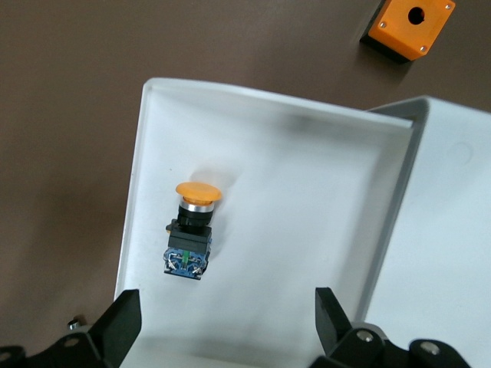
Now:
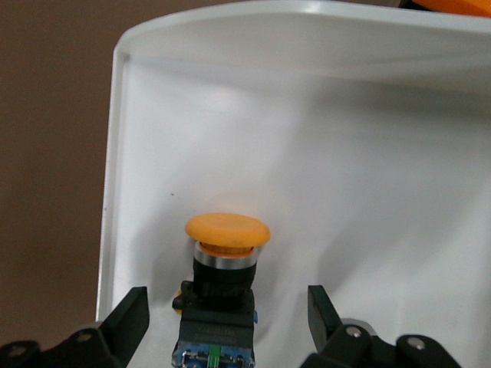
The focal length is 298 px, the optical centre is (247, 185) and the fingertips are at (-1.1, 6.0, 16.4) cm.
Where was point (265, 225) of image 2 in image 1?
[219, 191]
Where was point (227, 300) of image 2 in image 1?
[195, 228]
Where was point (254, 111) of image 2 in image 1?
[226, 128]
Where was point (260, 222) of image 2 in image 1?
[217, 189]
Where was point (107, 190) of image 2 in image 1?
[134, 164]
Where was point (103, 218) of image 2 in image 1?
[131, 179]
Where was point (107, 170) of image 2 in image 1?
[135, 152]
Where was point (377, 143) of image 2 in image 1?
[294, 151]
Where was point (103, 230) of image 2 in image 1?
[130, 186]
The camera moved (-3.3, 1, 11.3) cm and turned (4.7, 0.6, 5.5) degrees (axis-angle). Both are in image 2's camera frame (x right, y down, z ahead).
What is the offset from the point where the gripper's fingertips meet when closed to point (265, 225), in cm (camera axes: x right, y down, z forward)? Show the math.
Match in image 1: (219, 191)
Lens distortion: small
Without the rotation = (219, 191) rotated by (-4.7, -0.6, -5.5) degrees = (218, 218)
Disparity in x = 218 - 265 = -47 px
Pixels from centre = 218 - 247 = -29 px
Depth = (focal length * move right - pixels from centre * move ahead) / disparity = (298 * (-3.3) - (-29) * 11.3) / (-47) = (-983.4 - (-327.7)) / (-47) = -655.7 / (-47) = 14.0 cm
Right of the camera = (x - centre x) * depth / focal length = (265 - 247) * 14.0 / 298 = 0.8 cm
Down from the camera = (y - centre y) * depth / focal length = (225 - 185) * 14.0 / 298 = 1.9 cm
From the fingertips = (right, down, depth) - fingertips = (0.8, 1.9, 14.0) - (-1.1, 6.0, 16.4) = (1.9, -4.1, -2.4) cm
Is that point where the fingertips would close? no
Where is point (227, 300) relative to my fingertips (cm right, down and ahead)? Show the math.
Match in image 1: (195, 228)
Lens distortion: small
Without the rotation = (195, 228) rotated by (-4.7, -0.6, -5.5) degrees = (197, 258)
Disparity in y = 258 - 300 = -42 px
Pixels from centre = 258 - 185 = 73 px
Depth = (focal length * move down - pixels from centre * move ahead) / disparity = (298 * 1 - 73 * 11.3) / (-42) = (298 - 824.9) / (-42) = -526.9 / (-42) = 12.5 cm
Right of the camera = (x - centre x) * depth / focal length = (227 - 247) * 12.5 / 298 = -0.8 cm
Down from the camera = (y - centre y) * depth / focal length = (300 - 185) * 12.5 / 298 = 4.8 cm
From the fingertips = (right, down, depth) - fingertips = (-0.8, 4.8, 12.5) - (-1.1, 6.0, 16.4) = (0.3, -1.2, -3.9) cm
Is that point where the fingertips would close? maybe
